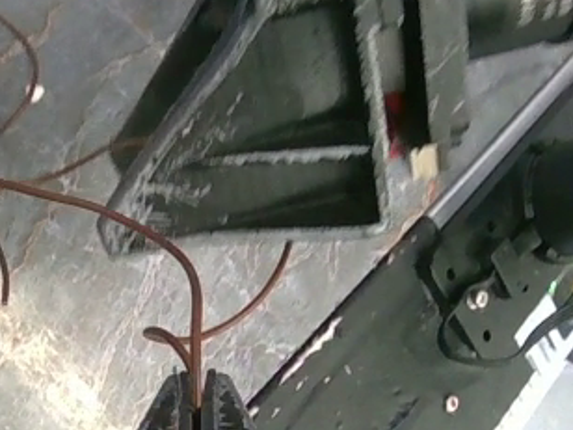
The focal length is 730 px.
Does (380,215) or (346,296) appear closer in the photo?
(380,215)

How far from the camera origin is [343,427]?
1.071ft

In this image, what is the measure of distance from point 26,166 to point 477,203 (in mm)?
229

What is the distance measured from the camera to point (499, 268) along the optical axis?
37.9 centimetres

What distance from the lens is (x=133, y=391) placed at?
27.0 centimetres

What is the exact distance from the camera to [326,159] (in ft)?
0.620

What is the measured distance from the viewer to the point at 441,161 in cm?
19.6

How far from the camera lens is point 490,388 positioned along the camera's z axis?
38.4cm

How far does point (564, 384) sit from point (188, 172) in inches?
12.39

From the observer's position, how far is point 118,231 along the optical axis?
0.201 meters

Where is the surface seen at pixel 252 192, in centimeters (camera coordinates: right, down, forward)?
(-0.9, -0.6, 19.6)

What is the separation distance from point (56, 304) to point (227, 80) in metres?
0.123

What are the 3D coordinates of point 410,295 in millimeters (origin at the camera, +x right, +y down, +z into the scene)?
(60, 40, 361)

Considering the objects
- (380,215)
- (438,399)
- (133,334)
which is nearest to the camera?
(380,215)

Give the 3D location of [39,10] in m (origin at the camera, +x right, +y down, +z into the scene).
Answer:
(-0.091, -0.075, 0.269)

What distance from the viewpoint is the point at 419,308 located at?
364 mm

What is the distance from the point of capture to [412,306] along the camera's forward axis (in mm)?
360

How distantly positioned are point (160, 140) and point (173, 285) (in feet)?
0.375

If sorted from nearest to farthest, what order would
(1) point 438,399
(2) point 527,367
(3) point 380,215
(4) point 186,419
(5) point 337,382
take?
(4) point 186,419
(3) point 380,215
(5) point 337,382
(1) point 438,399
(2) point 527,367

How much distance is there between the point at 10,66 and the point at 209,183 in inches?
4.42

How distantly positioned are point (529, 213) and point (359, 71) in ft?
0.804

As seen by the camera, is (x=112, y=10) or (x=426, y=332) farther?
(x=426, y=332)

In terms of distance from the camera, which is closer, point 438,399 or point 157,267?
point 157,267
